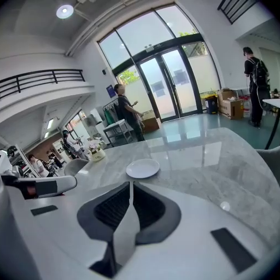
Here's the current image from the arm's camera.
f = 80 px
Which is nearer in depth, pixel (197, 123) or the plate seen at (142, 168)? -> The plate seen at (142, 168).
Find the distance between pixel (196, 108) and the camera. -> Looks like 8.6 feet.
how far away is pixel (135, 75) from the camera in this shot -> About 8.5 feet from the camera.
